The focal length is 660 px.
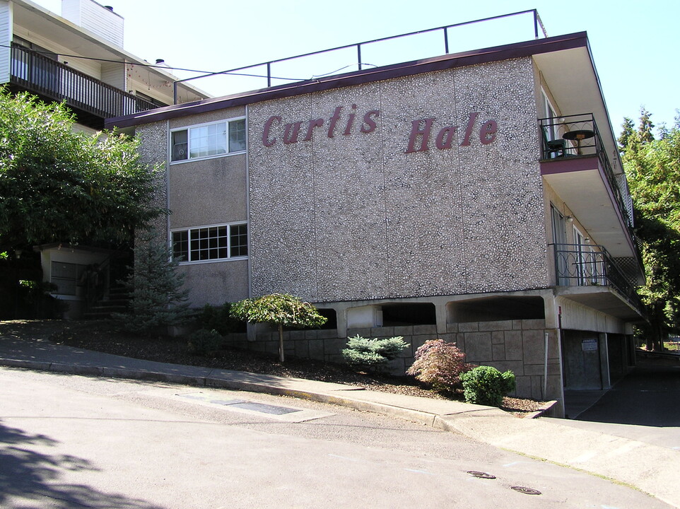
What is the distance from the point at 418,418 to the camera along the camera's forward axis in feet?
35.2

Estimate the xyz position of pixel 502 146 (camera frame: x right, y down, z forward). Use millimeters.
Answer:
(3649, -2414, 14672)

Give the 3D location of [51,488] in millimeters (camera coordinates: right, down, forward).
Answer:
(-2371, 1918, 5379)

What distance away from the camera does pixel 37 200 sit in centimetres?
1531

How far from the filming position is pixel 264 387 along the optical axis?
1209 cm

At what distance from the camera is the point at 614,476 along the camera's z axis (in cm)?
798

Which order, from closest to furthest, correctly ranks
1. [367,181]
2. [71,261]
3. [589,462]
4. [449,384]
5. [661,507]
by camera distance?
[661,507] → [589,462] → [449,384] → [367,181] → [71,261]

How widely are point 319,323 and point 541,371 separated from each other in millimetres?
4922

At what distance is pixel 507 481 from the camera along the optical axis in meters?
7.17

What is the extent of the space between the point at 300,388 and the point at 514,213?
243 inches

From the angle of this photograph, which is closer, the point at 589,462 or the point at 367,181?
the point at 589,462

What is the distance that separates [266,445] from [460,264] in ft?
26.8

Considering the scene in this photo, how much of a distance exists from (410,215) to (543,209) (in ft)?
9.82

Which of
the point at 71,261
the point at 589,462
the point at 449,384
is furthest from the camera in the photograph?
the point at 71,261

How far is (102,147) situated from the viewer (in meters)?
17.1

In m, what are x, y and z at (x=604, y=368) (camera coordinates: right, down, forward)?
(8.42, 3.64, 20.89)

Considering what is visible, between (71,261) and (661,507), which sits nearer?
(661,507)

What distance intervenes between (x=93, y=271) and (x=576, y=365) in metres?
15.6

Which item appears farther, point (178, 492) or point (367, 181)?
point (367, 181)

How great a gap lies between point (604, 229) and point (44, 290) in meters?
17.8

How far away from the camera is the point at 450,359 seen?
12938 millimetres

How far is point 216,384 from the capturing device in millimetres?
12297

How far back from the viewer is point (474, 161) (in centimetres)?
1486
